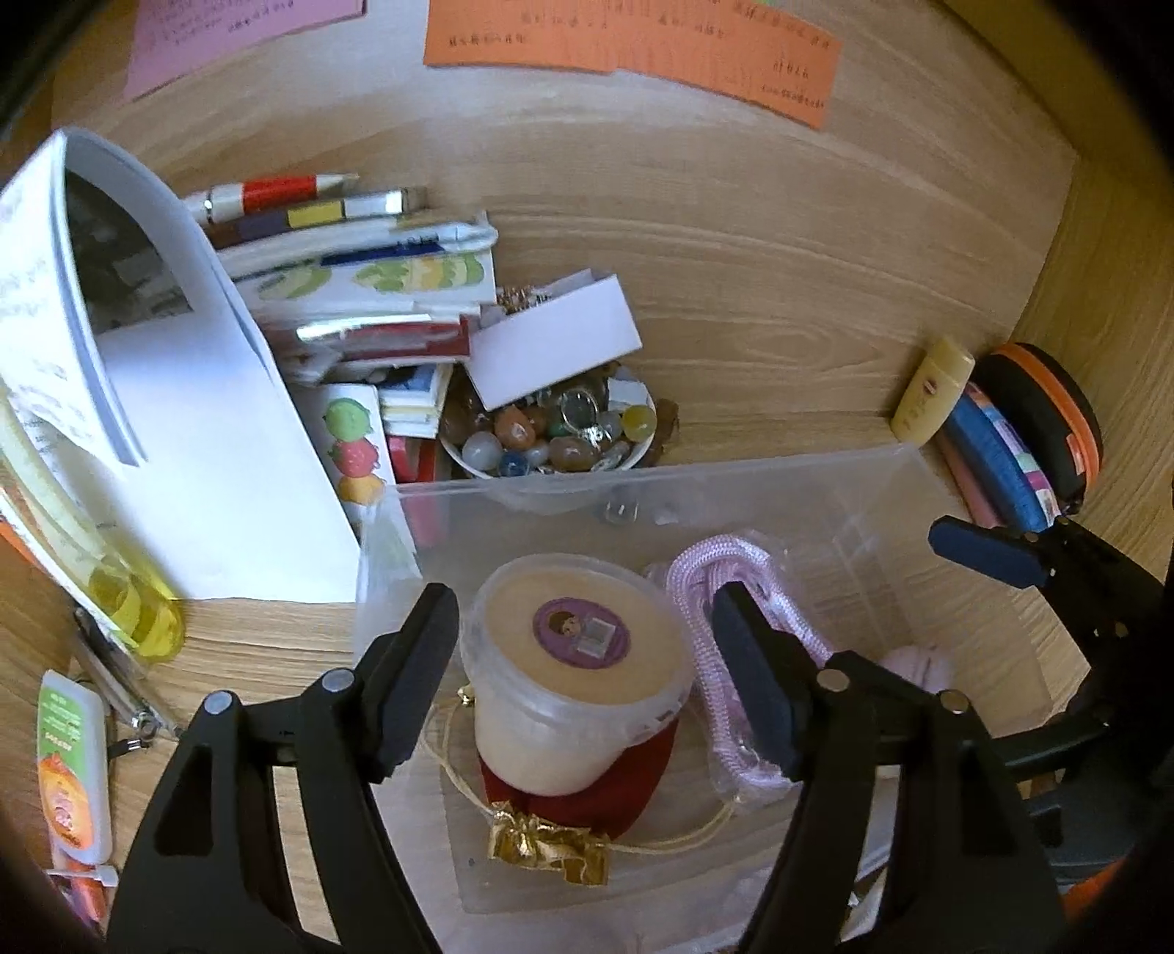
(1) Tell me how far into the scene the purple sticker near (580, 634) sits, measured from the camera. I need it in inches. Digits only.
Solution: 4.7
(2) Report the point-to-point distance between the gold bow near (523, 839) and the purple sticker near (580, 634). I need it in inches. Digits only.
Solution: 3.3
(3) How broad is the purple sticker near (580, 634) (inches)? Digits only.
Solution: 1.1
